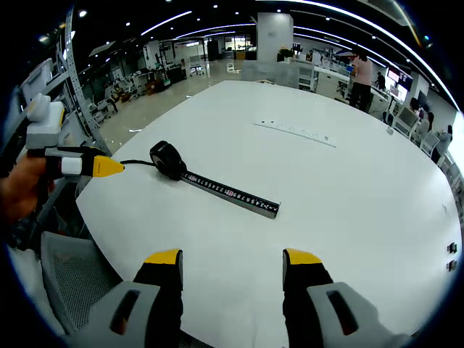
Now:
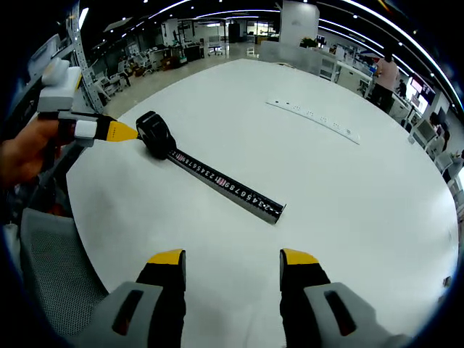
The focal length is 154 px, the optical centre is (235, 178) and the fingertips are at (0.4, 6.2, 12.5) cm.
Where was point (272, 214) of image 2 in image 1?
[271, 211]
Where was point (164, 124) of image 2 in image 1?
[176, 151]
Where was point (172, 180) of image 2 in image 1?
[187, 197]
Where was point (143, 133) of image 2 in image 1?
[159, 160]
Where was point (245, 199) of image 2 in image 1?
[250, 203]
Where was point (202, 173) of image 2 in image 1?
[213, 188]
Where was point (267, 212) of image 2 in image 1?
[268, 210]
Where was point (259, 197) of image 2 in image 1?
[260, 200]
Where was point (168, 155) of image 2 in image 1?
[181, 177]
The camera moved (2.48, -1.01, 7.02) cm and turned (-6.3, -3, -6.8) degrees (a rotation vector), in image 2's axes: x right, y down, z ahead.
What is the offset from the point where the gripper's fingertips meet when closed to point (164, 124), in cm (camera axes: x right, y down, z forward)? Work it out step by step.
Same point in image 1: (176, 151)
Lens distortion: too large to triangulate
Estimated depth ≈ 25.1 cm
Right of the camera ≈ -13.0 cm
Down from the camera ≈ -10.1 cm
From the fingertips = (right, down, depth) - fingertips = (-13.0, -10.1, 25.1) - (0.4, 6.2, 12.5) = (-13.4, -16.3, 12.6) cm
Is that point where the fingertips would close? no
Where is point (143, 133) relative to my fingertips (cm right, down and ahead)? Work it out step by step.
Same point in image 1: (159, 160)
Lens distortion: too large to triangulate
Estimated depth ≈ 24.9 cm
Right of the camera ≈ -17.5 cm
Down from the camera ≈ -8.7 cm
From the fingertips = (right, down, depth) - fingertips = (-17.5, -8.7, 24.9) - (0.4, 6.2, 12.5) = (-17.9, -14.9, 12.4) cm
Is that point where the fingertips would close? no
